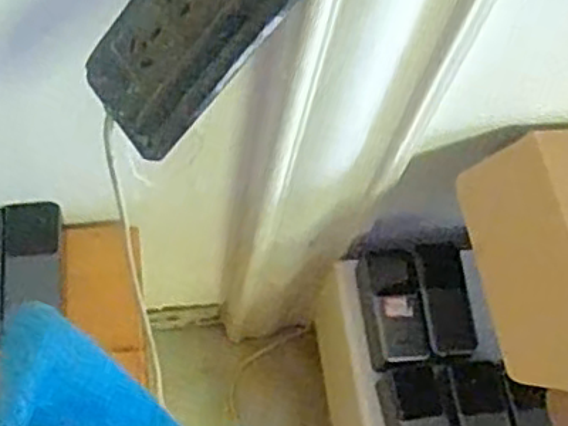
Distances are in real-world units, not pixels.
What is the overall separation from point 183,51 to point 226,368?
845 millimetres

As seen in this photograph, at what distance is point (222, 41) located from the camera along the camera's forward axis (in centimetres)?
43.3

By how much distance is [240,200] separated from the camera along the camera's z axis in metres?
0.858

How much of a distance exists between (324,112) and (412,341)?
343 mm

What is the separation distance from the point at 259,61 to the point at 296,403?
28.02 inches

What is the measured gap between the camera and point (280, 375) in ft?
4.066

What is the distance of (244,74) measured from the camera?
0.652 m

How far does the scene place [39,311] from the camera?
1.102 ft

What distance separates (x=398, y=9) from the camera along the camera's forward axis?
0.578 m

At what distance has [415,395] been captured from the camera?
893 mm

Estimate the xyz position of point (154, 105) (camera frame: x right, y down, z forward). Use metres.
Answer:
(-0.072, -0.059, 0.446)

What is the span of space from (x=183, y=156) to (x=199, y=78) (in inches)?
12.26

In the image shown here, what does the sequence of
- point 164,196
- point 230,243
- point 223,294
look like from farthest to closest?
point 223,294, point 230,243, point 164,196

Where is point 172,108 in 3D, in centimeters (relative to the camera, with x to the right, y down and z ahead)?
(-6.3, -5.8, 44.9)

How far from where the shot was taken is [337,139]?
0.728 m

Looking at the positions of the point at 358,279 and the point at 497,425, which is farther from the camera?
the point at 358,279

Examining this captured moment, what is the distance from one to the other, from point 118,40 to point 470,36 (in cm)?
28.4

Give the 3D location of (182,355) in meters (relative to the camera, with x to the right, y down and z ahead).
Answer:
(-0.152, 0.211, 1.190)

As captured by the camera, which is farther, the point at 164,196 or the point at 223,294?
the point at 223,294

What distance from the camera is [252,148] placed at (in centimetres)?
74.9

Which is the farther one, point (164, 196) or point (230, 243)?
point (230, 243)

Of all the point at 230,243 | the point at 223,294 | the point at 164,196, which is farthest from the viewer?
the point at 223,294

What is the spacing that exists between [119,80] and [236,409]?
0.825 meters
